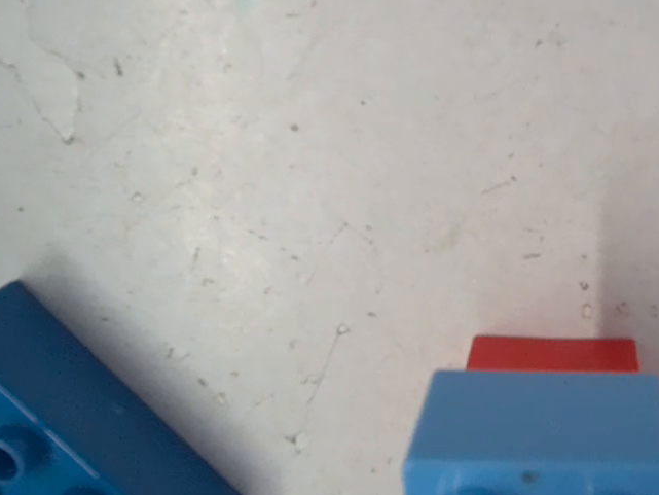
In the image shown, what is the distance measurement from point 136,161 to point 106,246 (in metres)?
0.019

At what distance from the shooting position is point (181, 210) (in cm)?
14.6

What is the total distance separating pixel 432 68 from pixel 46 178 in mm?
77

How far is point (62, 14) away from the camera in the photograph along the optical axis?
14.0cm

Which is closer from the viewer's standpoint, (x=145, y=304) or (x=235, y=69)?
(x=235, y=69)

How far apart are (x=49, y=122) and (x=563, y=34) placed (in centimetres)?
9.6

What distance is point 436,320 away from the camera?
0.448ft

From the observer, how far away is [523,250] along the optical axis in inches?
4.95

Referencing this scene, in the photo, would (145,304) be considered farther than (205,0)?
Yes

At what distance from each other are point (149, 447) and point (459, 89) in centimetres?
9.3

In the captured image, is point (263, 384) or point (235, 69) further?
point (263, 384)

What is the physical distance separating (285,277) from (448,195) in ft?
0.120

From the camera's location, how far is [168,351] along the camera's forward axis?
15.8 cm

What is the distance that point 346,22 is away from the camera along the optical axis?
0.402 feet

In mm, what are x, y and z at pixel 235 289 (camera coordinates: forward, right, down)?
(148, -16, 7)

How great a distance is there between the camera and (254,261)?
14.5cm

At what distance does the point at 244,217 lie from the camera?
14.2cm

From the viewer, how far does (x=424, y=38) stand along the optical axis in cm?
11.9

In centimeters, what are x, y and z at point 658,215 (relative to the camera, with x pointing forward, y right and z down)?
(11.5, 5.9, -0.5)

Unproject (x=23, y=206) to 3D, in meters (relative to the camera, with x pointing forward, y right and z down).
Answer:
(0.157, -0.055, -0.008)
